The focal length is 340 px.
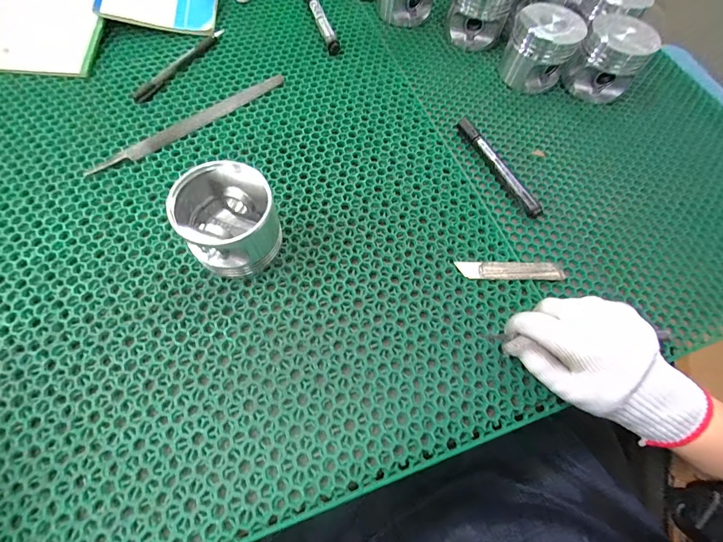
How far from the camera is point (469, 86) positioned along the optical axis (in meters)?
0.446

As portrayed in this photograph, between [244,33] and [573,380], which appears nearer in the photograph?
[573,380]

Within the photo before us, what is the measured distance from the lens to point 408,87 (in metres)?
0.434

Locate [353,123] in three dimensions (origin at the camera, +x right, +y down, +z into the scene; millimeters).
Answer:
(-10, -174, 404)

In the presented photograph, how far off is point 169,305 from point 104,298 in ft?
0.191

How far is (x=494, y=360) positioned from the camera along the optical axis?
29.4 centimetres

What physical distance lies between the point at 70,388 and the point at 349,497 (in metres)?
0.237

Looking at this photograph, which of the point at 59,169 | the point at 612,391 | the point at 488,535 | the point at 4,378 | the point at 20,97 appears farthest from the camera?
the point at 20,97

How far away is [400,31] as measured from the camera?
0.486 meters

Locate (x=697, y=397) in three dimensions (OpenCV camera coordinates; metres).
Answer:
(0.245, 0.093, 0.246)

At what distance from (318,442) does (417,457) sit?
7.8cm

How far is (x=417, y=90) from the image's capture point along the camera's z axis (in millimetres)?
437

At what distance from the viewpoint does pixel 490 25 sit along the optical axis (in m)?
0.457

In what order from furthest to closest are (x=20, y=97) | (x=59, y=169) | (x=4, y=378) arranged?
(x=20, y=97), (x=59, y=169), (x=4, y=378)

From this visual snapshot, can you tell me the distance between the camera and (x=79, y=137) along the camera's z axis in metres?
0.371

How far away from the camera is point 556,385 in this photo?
258 mm

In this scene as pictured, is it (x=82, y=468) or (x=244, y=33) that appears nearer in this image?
(x=82, y=468)

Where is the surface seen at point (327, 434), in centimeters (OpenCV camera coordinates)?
(-2.7, 12.9, 26.4)

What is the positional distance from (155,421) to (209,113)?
0.332 m

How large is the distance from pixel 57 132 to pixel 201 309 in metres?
0.276

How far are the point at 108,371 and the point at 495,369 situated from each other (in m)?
0.324

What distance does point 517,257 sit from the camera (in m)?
0.339
